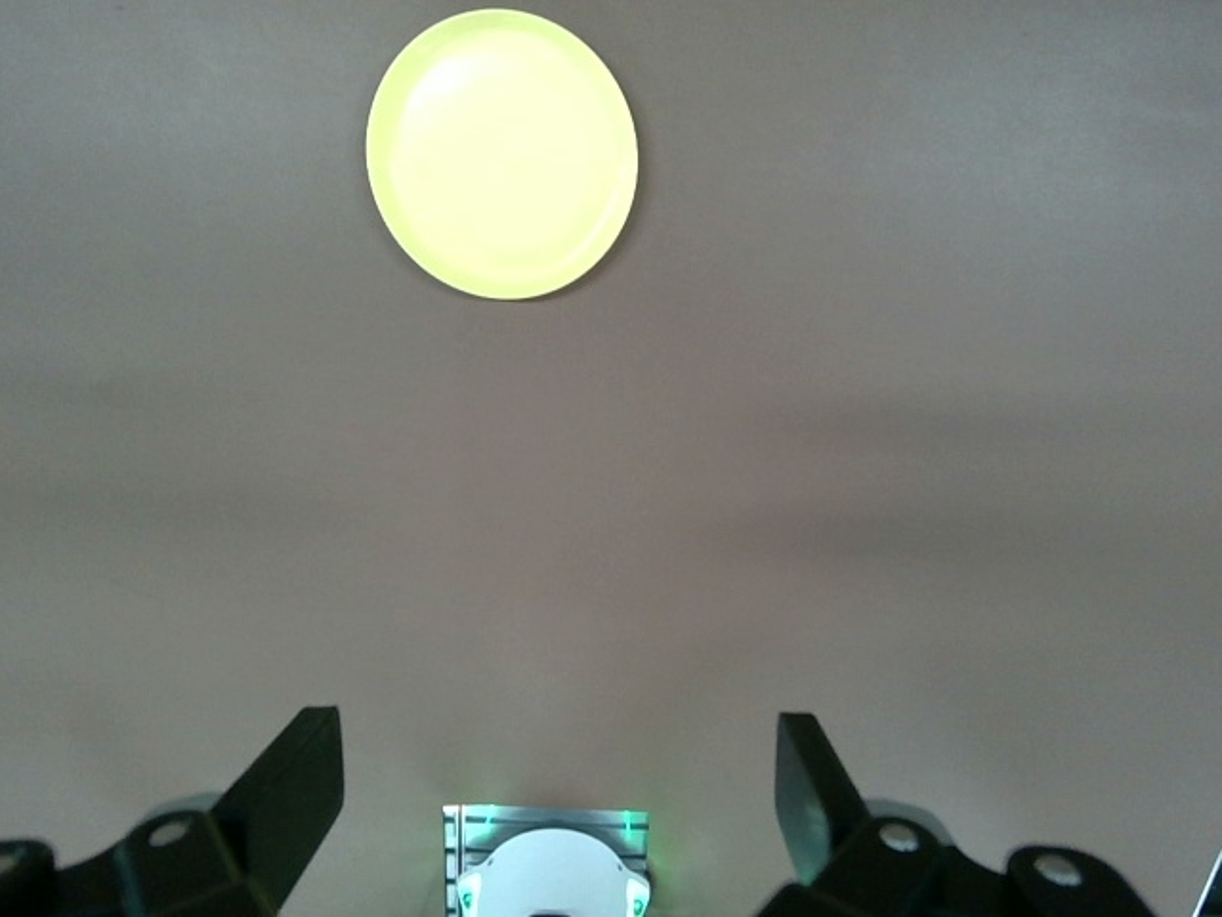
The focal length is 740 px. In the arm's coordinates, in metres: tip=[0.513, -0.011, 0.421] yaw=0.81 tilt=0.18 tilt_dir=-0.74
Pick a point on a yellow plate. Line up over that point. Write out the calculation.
Yellow plate: at (503, 138)
Where the gripper would land: (593, 380)
Offset right in the picture ≈ -0.059 m
Offset up in the picture ≈ 0.171 m
Picture right, in the arm's axes = (cos(yaw), sin(yaw)) = (cos(0.81), sin(0.81)) = (0.689, 0.724)
Picture up, in the arm's axes = (-sin(yaw), cos(yaw)) = (-0.724, 0.689)
Move = offset right · picture right + offset up · picture up = -0.059 · (0.689, 0.724) + 0.171 · (-0.724, 0.689) = (-0.164, 0.075) m
Target = tip + move = (0.513, -0.011) + (-0.164, 0.075) = (0.349, 0.064) m
Distance to move = √((-0.164)² + 0.075²) = 0.180 m
Lined up before the move (within 0.02 m)? 0.180 ≥ 0.02, so no
